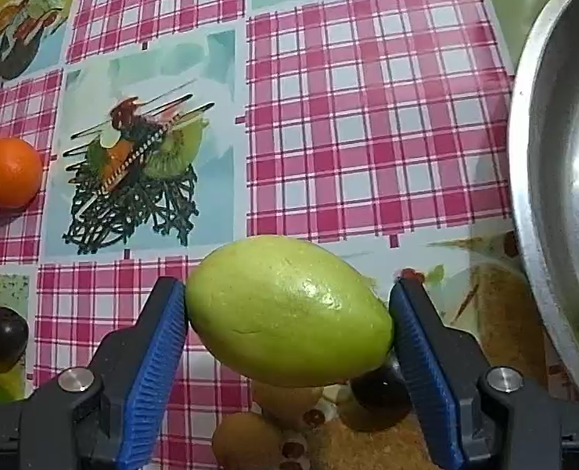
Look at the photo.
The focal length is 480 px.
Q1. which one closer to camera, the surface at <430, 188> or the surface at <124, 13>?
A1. The surface at <430, 188>.

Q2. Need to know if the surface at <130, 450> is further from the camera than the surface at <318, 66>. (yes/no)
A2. No.

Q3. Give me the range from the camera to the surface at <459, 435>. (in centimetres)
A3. 6.9 centimetres.

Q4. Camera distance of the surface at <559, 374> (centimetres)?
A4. 15.9 centimetres.

